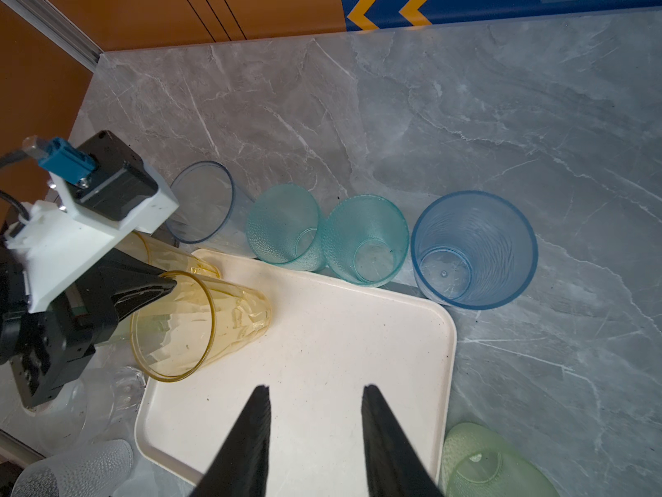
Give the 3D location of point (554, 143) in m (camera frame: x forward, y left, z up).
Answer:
(0.342, -0.267, 0.119)

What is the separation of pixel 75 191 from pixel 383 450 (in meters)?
0.170

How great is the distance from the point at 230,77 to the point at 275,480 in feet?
1.896

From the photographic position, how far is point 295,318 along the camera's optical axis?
368mm

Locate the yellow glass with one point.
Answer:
(195, 322)

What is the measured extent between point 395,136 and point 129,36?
0.623m

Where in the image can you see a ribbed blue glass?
(473, 249)

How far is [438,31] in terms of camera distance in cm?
40.8

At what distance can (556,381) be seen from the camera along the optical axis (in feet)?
0.970

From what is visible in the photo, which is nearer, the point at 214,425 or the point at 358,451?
the point at 358,451

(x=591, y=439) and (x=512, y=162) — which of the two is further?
(x=512, y=162)

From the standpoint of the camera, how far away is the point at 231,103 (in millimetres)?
475

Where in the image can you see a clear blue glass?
(201, 201)

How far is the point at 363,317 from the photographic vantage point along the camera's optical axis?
34.8 cm

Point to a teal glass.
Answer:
(283, 228)

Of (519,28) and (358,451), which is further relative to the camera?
(519,28)

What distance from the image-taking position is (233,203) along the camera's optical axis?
26.6 cm

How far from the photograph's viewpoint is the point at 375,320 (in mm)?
344

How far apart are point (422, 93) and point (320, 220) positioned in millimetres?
261

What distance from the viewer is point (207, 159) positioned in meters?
0.462

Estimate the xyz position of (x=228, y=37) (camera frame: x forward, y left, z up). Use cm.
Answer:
(53.1, 20.4, 38.9)
